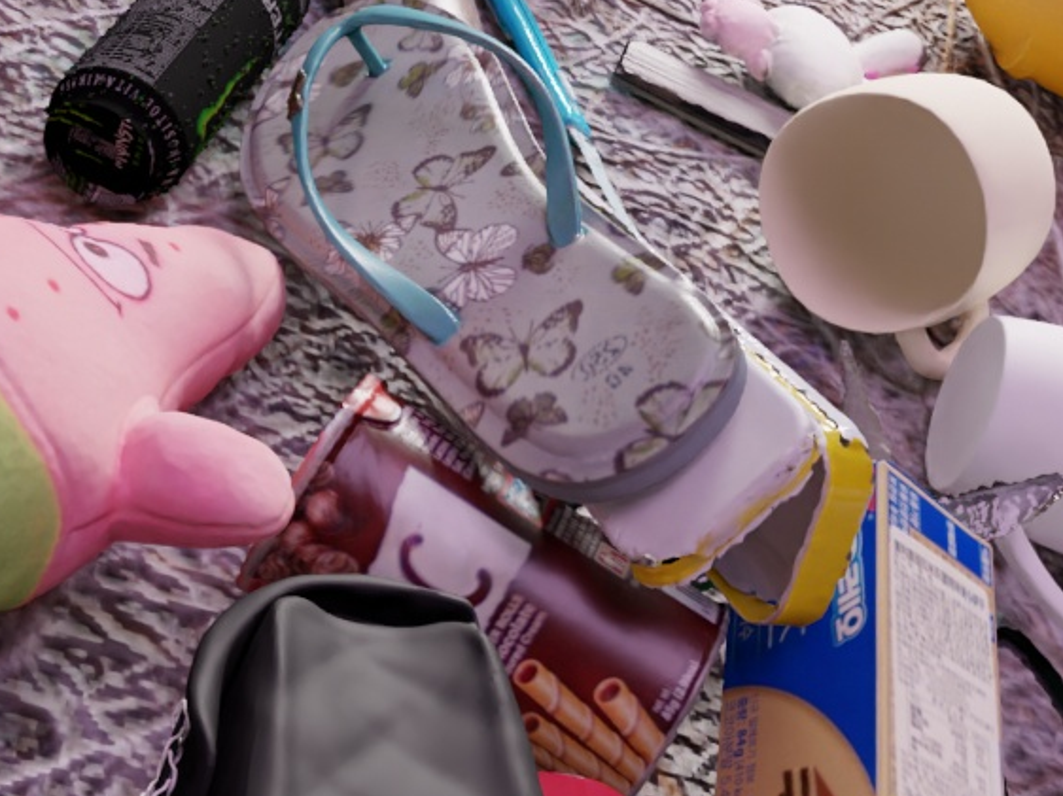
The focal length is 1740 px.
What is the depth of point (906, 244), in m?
0.641
